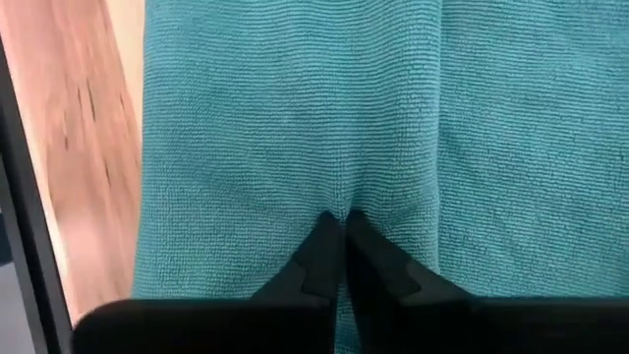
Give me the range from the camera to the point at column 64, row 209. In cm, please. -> 12.1
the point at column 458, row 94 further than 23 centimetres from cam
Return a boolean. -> False
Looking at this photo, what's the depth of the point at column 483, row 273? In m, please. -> 0.101
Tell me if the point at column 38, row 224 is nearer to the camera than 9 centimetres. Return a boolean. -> False
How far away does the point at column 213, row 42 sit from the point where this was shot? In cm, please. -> 10.4
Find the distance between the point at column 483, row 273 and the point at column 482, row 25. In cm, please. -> 7.9
